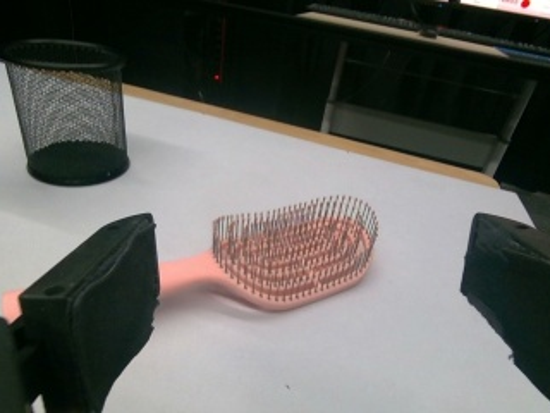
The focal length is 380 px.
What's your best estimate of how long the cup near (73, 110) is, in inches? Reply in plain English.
The longest visible dimension of the cup near (73, 110) is 4.8 in.

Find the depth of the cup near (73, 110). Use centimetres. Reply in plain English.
The cup near (73, 110) lies at roughly 27.9 cm from the camera.

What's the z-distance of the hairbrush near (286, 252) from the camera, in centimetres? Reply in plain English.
Looking through the camera, the hairbrush near (286, 252) is about 26.0 cm away.

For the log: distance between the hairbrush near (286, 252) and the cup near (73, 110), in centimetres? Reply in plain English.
Measured point to point, the hairbrush near (286, 252) and the cup near (73, 110) are 19.1 cm apart.

